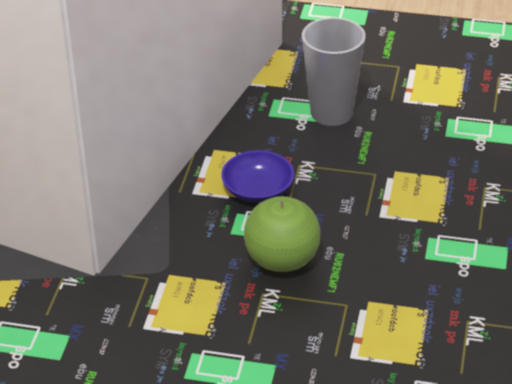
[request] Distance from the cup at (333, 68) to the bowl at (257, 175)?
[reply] 0.15 m.
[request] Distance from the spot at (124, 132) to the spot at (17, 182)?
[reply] 0.12 m.
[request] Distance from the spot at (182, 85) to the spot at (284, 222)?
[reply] 0.22 m.
